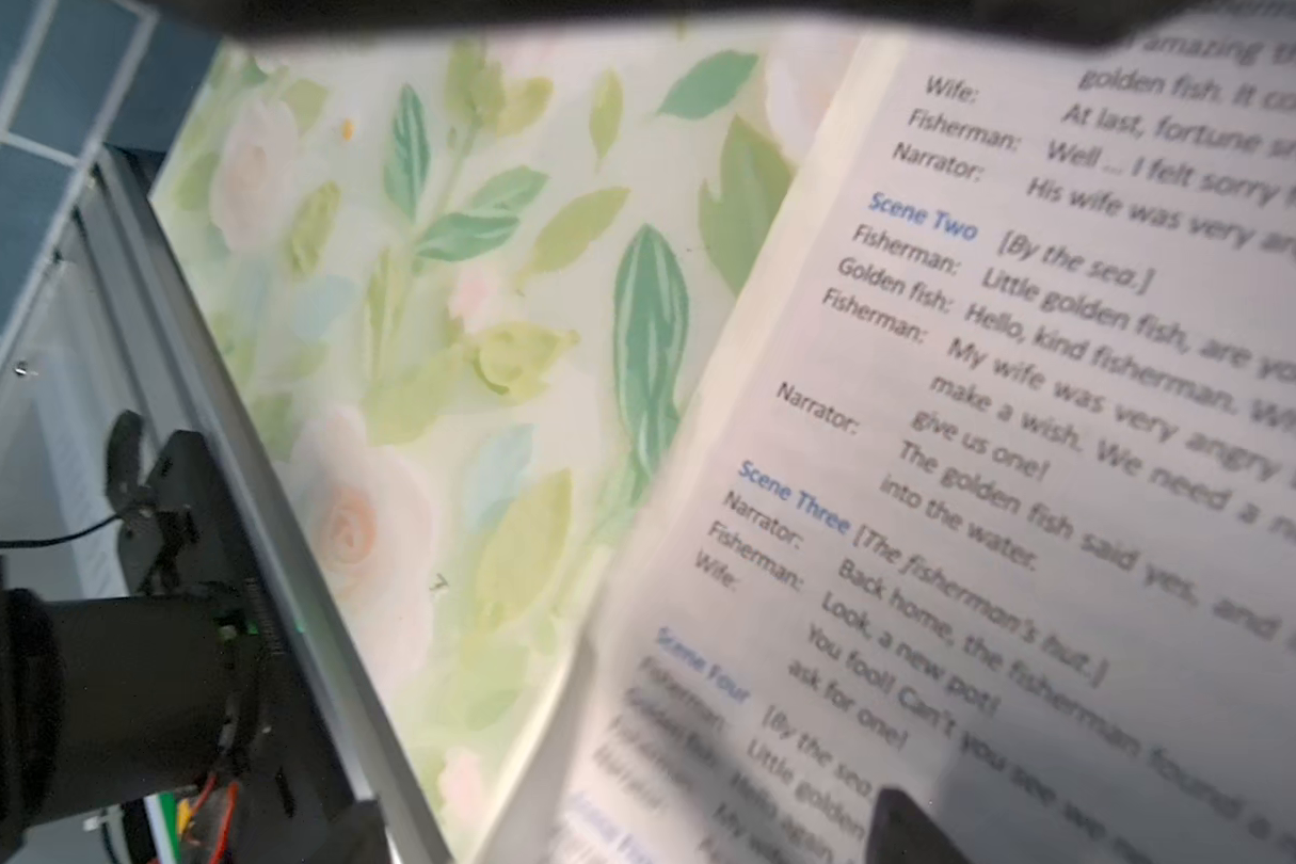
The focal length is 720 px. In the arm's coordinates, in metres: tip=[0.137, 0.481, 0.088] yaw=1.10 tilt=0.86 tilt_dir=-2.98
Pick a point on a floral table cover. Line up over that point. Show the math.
Floral table cover: pixel (460, 325)
Spot straight below the gripper: (789, 718)
Error right in the image ≈ -0.102 m
Error up in the image ≈ 0.096 m
Image right, in the arm's axes = (cos(yaw), sin(yaw)) = (cos(1.10), sin(1.10)) = (0.454, 0.891)
Image up, in the arm's axes = (-sin(yaw), cos(yaw)) = (-0.891, 0.454)
Move = error right * image right + error up * image up = -0.102 * (0.454, 0.891) + 0.096 * (-0.891, 0.454) = (-0.132, -0.047) m
New position = tip + move = (0.137, 0.481) + (-0.132, -0.047) = (0.005, 0.434) m
Length of the move = sqrt((-0.132)^2 + (-0.047)^2) = 0.140 m
Lined up to begin with (within 0.02 m)? 0.140 >= 0.02, so no
